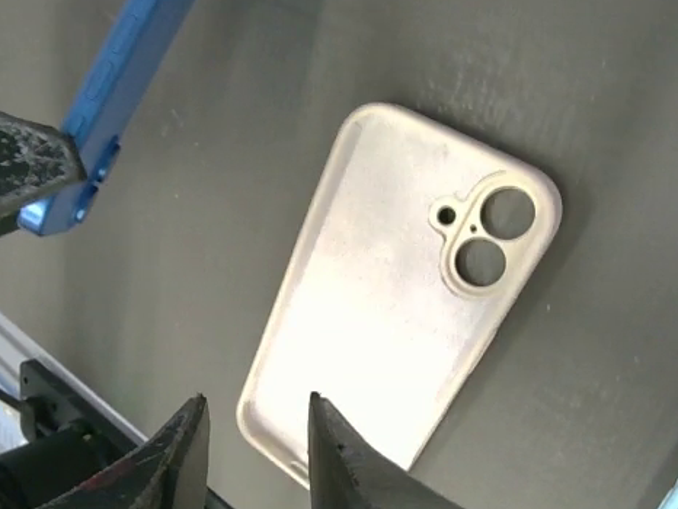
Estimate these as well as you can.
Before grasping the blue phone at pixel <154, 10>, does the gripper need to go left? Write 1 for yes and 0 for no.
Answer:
1
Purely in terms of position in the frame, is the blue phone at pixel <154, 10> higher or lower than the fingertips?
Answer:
In the frame, the blue phone at pixel <154, 10> appears higher than the fingertips.
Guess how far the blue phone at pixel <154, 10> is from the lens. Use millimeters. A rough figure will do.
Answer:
Looks like 154mm.
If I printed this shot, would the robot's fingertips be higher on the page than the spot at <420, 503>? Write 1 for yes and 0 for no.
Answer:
1.
